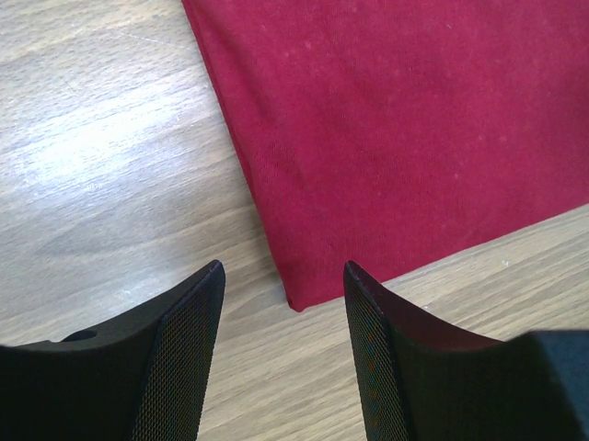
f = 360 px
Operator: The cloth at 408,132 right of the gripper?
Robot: yes
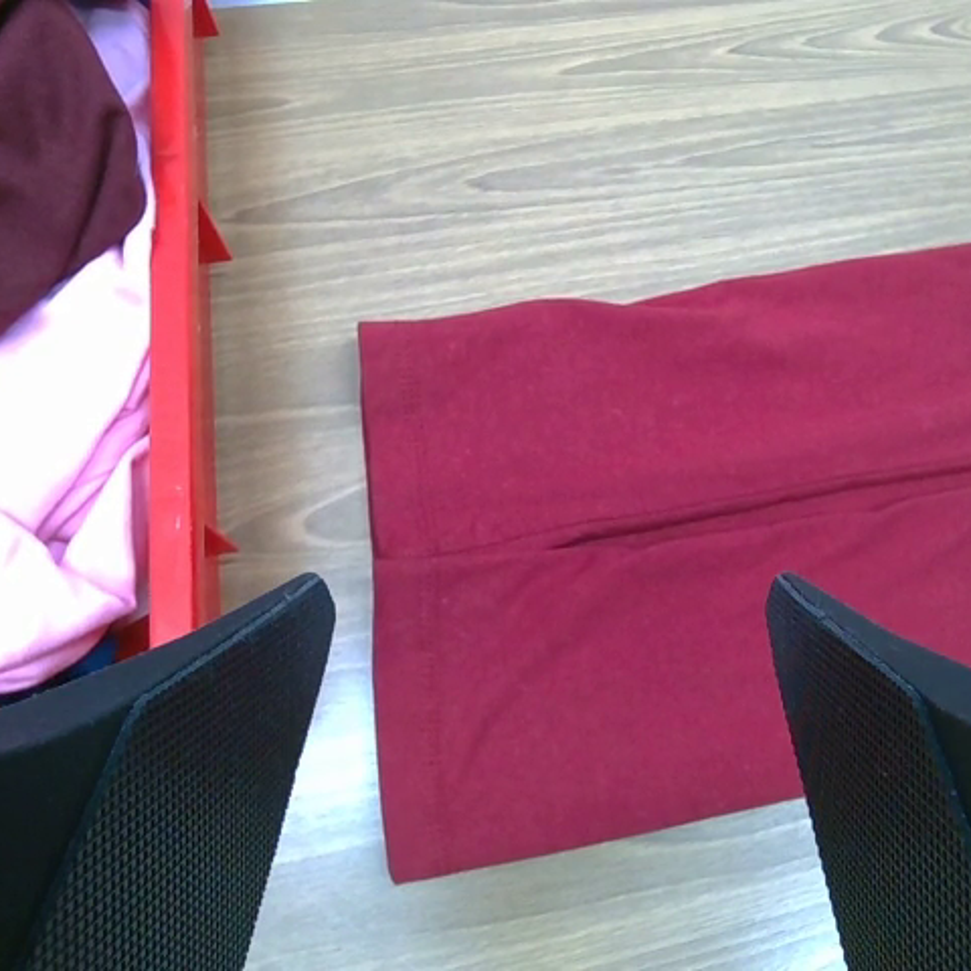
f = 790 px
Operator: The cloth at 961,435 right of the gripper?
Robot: yes
